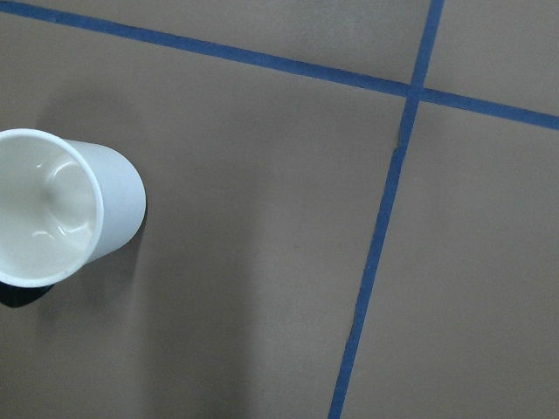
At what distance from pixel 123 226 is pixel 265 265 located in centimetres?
11.3

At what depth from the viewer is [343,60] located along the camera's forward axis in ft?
1.022

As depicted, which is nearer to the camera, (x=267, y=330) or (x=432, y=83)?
(x=432, y=83)

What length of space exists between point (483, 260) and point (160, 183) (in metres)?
0.268

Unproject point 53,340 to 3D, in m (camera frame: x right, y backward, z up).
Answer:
(-0.192, -0.341, -0.112)

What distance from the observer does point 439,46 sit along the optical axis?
0.309 meters

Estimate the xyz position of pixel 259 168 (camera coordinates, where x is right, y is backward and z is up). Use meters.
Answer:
(-0.017, -0.322, 0.032)

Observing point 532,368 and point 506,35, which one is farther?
point 532,368

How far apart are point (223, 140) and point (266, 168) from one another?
0.041 m

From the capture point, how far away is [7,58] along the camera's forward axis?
1.041ft

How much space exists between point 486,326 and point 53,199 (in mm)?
366

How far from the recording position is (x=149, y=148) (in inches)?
12.73

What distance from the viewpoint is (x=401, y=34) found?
1.012 ft

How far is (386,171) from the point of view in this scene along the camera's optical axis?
32.0cm

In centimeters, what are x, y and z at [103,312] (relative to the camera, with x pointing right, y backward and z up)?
(-14.8, -33.8, -8.7)

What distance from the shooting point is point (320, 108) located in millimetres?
316

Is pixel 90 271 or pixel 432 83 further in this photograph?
pixel 90 271

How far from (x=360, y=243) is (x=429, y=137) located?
0.100 m

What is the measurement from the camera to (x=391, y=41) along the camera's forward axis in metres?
0.309

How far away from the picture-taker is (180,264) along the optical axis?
332 millimetres

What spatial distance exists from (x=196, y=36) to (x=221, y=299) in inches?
8.31
